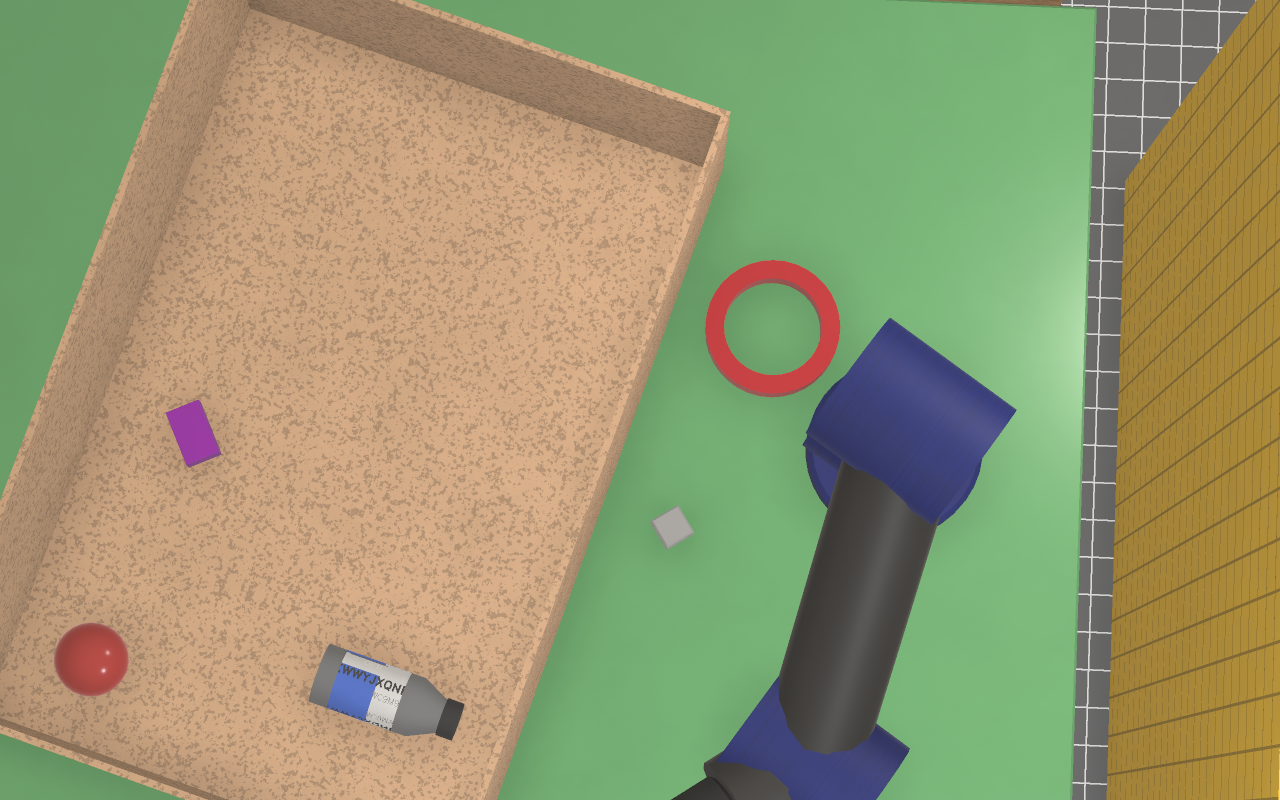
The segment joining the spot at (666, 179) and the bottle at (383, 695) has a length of 1.5 feet.
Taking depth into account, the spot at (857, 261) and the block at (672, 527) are 0.8 feet apart.
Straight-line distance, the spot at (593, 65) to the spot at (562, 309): 0.9 feet.
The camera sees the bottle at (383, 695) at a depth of 9.2 feet.
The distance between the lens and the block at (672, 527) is 9.3 feet.
